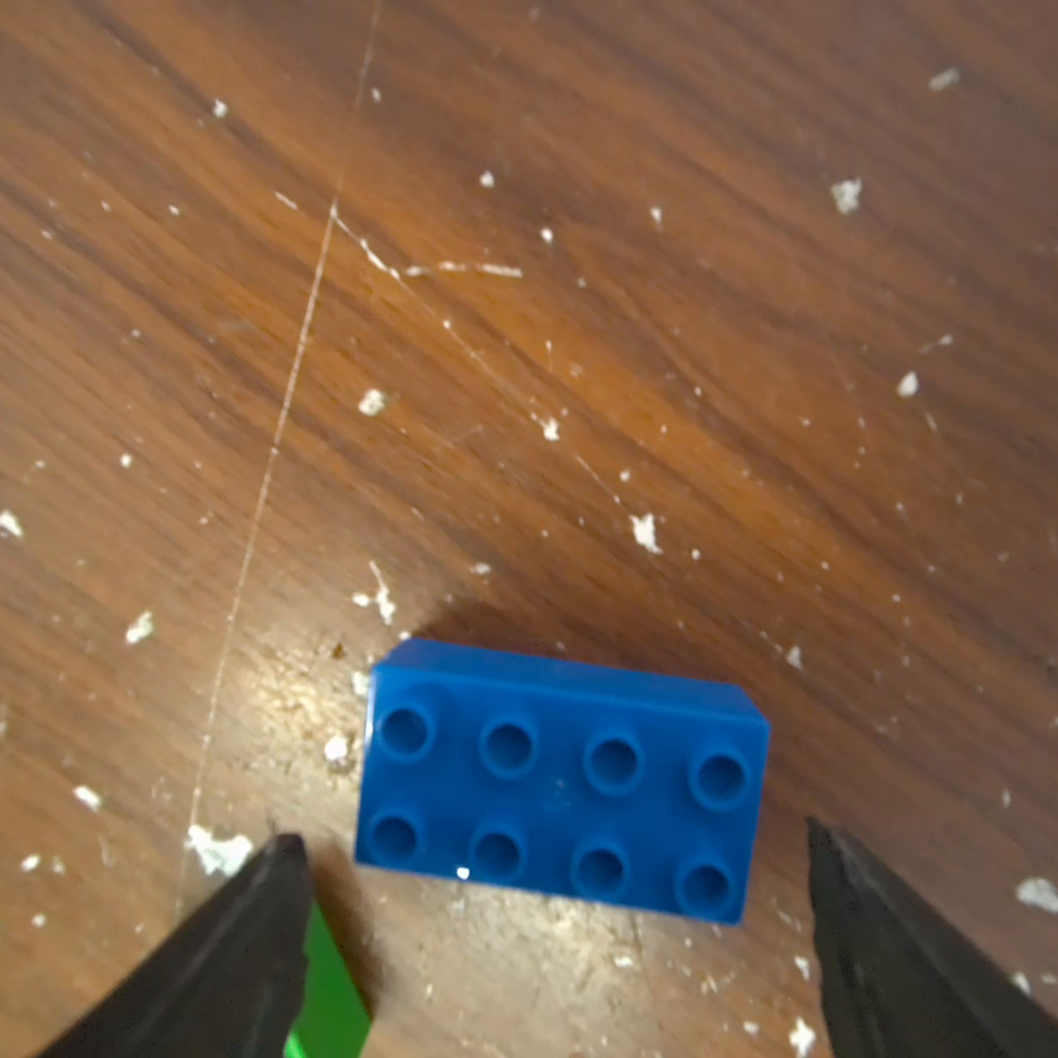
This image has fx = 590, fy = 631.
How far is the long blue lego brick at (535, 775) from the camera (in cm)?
9.2
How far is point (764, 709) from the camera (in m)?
0.11
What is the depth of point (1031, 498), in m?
0.11
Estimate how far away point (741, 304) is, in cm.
10.7
